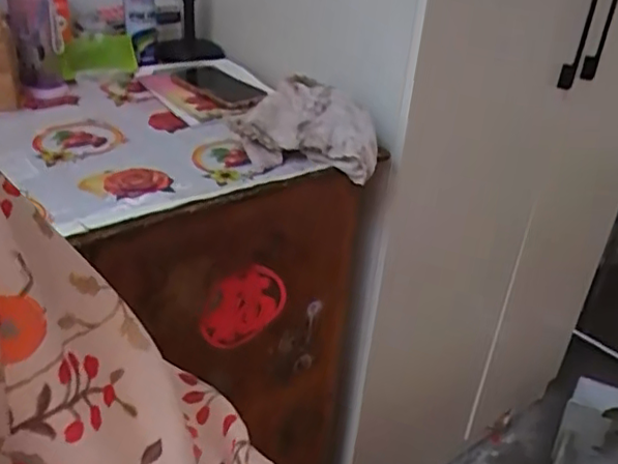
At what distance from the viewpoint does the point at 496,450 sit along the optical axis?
1.614m

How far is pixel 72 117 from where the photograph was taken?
880 mm

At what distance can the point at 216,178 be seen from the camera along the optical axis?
2.509 feet

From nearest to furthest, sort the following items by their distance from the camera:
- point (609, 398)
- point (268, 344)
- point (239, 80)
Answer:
1. point (268, 344)
2. point (239, 80)
3. point (609, 398)

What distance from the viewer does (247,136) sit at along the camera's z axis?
0.789 m

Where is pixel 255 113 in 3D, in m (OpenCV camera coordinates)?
(-0.070, -0.153, 0.829)

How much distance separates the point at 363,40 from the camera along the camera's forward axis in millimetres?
906

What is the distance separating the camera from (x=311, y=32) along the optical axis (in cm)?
105.8

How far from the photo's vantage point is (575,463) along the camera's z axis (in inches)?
64.57

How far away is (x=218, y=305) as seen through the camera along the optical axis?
0.835m

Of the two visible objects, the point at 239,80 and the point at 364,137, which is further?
the point at 239,80

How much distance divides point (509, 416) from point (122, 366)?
1.572m

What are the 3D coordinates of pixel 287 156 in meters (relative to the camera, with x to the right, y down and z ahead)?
(-0.027, -0.094, 0.799)

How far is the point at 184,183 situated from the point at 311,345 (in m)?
0.364

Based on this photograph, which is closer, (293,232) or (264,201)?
(264,201)

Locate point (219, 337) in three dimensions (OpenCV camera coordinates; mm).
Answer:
(-121, 143, 869)

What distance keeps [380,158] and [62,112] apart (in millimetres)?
443

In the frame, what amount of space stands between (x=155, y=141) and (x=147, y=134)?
0.026m

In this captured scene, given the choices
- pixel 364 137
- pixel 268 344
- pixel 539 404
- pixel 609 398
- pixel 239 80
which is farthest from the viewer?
pixel 539 404

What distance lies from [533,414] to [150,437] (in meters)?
1.652

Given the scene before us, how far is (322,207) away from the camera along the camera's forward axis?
0.822m

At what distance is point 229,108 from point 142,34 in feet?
0.862

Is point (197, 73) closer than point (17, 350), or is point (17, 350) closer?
point (17, 350)
